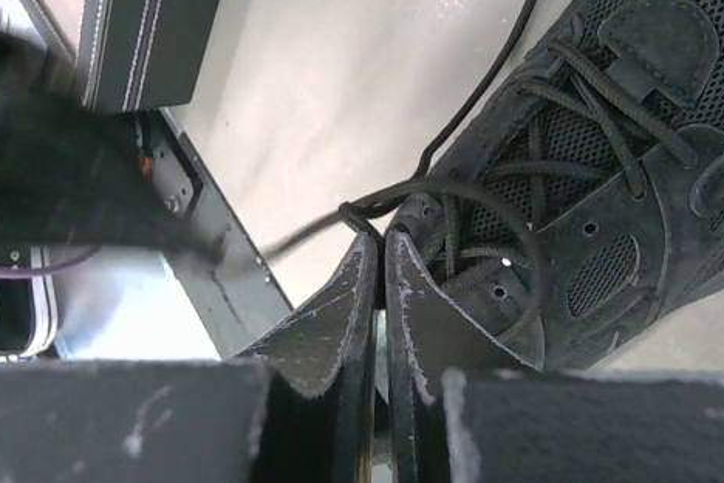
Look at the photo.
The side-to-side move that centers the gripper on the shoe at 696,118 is 3.1 inches to the right.
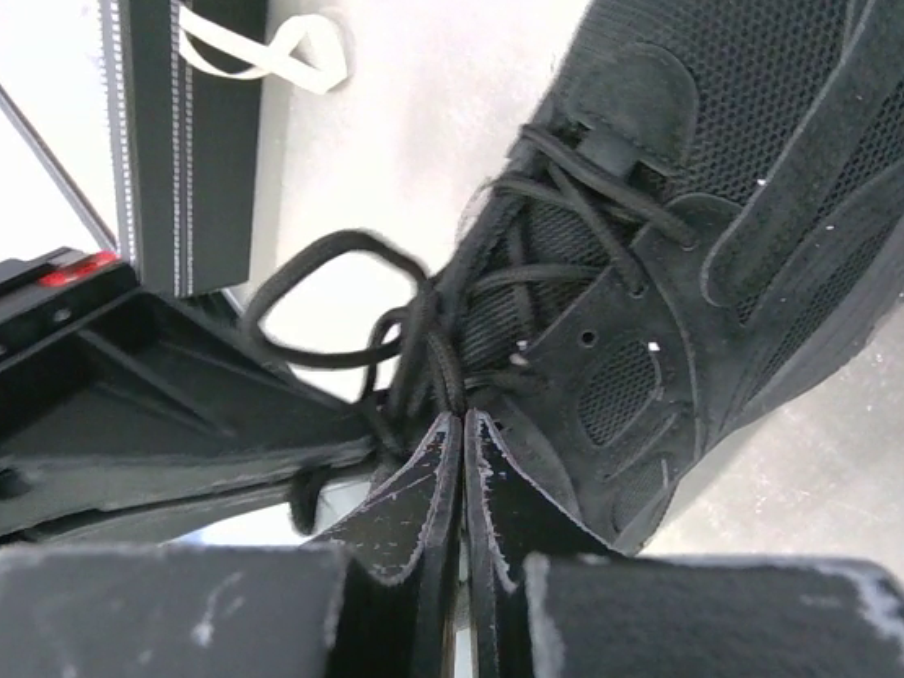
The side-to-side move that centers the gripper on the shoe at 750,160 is 2.3 inches to the right.
